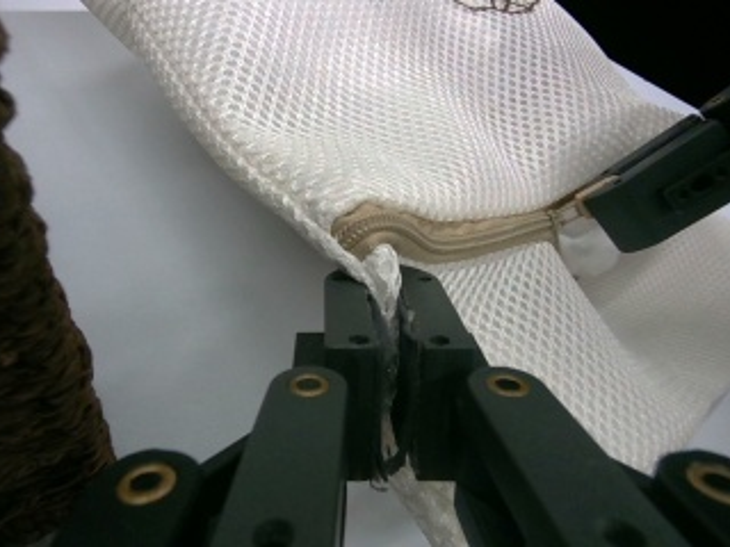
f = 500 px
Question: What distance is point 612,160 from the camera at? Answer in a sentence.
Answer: I'd say 183 mm.

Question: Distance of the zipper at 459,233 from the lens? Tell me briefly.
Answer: Depth: 153 mm.

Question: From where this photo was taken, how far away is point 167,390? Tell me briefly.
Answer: Somewhere near 143 mm.

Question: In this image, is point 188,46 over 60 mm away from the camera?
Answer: Yep.

